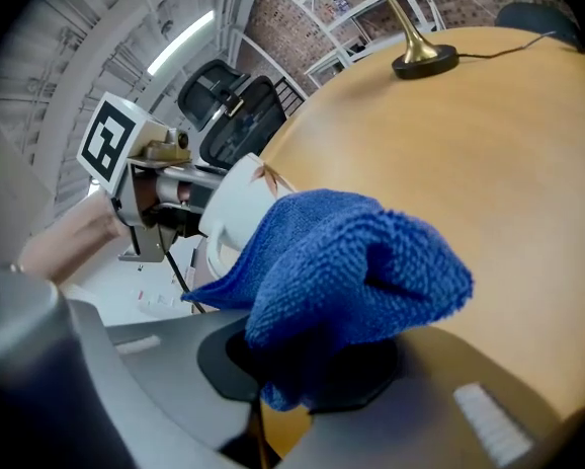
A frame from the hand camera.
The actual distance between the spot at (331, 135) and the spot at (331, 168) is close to 0.098 metres.
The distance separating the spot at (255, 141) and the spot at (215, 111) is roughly 0.268 metres.
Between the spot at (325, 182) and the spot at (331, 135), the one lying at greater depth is the spot at (331, 135).
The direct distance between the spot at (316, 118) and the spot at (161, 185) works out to 0.389 metres.
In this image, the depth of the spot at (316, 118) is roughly 0.333 metres.
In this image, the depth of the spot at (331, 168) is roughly 0.202 metres.
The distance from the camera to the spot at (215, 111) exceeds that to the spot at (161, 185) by 0.368 metres.
